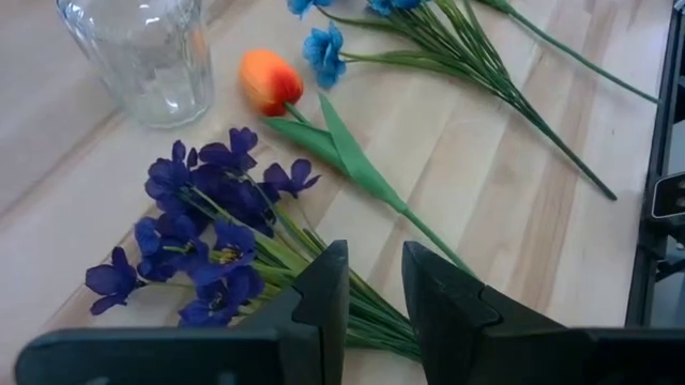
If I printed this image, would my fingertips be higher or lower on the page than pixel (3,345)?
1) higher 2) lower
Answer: 1
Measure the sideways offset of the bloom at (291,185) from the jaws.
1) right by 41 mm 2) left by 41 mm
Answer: 2
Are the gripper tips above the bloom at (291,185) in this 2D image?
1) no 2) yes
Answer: 1
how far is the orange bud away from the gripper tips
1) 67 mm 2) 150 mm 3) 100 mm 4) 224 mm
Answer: 2
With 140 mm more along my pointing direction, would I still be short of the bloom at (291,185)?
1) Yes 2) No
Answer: 2
